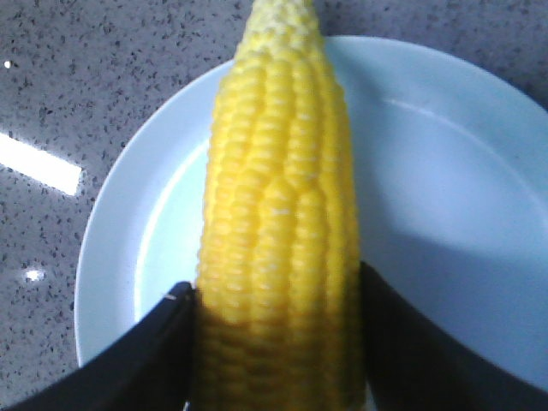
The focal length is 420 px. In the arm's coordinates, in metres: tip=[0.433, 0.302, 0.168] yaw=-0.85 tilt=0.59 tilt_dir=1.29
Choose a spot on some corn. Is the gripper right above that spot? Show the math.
Corn: at (278, 346)
Where the gripper would land: (282, 311)
Error right in the picture: about 0.005 m
Error up in the picture: about -0.005 m
Picture right, in the arm's axes = (cos(yaw), sin(yaw)) = (cos(-0.85), sin(-0.85)) = (0.660, -0.751)
Picture up, in the arm's axes = (-sin(yaw), cos(yaw)) = (0.751, 0.660)
Move = error right * picture right + error up * picture up = 0.005 * (0.660, -0.751) + (-0.005) * (0.751, 0.660) = (0.000, -0.007) m
Goal = tip + move = (0.433, 0.302) + (0.000, -0.007) = (0.433, 0.295) m
Distance to move = sqrt(0.000^2 + (-0.007)^2) = 0.007 m
Lined up (within 0.02 m)? 0.007 < 0.02, so yes
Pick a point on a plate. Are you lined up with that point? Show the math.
Plate: at (451, 141)
Where the gripper would land: (282, 311)
Error right in the picture: about 0.047 m
Error up in the picture: about 0.051 m
Picture right, in the arm's axes = (cos(yaw), sin(yaw)) = (cos(-0.85), sin(-0.85)) = (0.660, -0.751)
Picture up, in the arm's axes = (-sin(yaw), cos(yaw)) = (0.751, 0.660)
Move = error right * picture right + error up * picture up = 0.047 * (0.660, -0.751) + 0.051 * (0.751, 0.660) = (0.069, -0.002) m
Goal = tip + move = (0.433, 0.302) + (0.069, -0.002) = (0.502, 0.300) m
Distance to move = sqrt(0.069^2 + (-0.002)^2) = 0.069 m
Lined up (within 0.02 m)? 0.069 >= 0.02, so no
